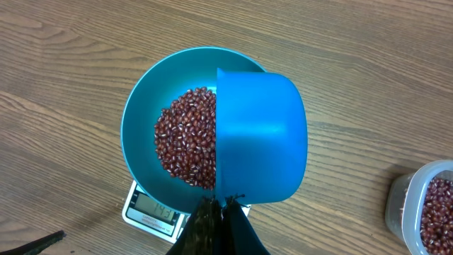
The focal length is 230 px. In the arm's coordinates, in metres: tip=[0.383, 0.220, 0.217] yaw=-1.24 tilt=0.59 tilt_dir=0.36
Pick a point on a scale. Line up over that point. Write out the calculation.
Scale: at (146, 215)
Spot straight below the gripper: (227, 177)
Gap right in the image: about -0.104 m
Gap up in the image: about -0.049 m
Image right, in the arm's axes = (cos(yaw), sin(yaw)) = (cos(-1.24), sin(-1.24)) = (0.325, -0.946)
Image up, in the arm's axes = (-sin(yaw), cos(yaw)) = (0.946, 0.325)
Move = gap right * image right + gap up * image up = -0.104 * (0.325, -0.946) + (-0.049) * (0.946, 0.325) = (-0.080, 0.082) m
Goal = tip + move = (0.383, 0.220) + (-0.080, 0.082) = (0.303, 0.302) m
Distance to move = sqrt((-0.080)^2 + 0.082^2) = 0.115 m
Lined up before the move (within 0.02 m)? 0.115 >= 0.02, so no
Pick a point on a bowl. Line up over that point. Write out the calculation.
Bowl: at (185, 71)
Spot straight below the gripper: (227, 177)
Gap right in the image: about -0.051 m
Gap up in the image: about 0.123 m
Image right, in the arm's axes = (cos(yaw), sin(yaw)) = (cos(-1.24), sin(-1.24)) = (0.325, -0.946)
Image up, in the arm's axes = (-sin(yaw), cos(yaw)) = (0.946, 0.325)
Move = gap right * image right + gap up * image up = -0.051 * (0.325, -0.946) + 0.123 * (0.946, 0.325) = (0.100, 0.088) m
Goal = tip + move = (0.383, 0.220) + (0.100, 0.088) = (0.483, 0.308) m
Distance to move = sqrt(0.100^2 + 0.088^2) = 0.133 m
Lined up before the move (within 0.02 m)? 0.133 >= 0.02, so no
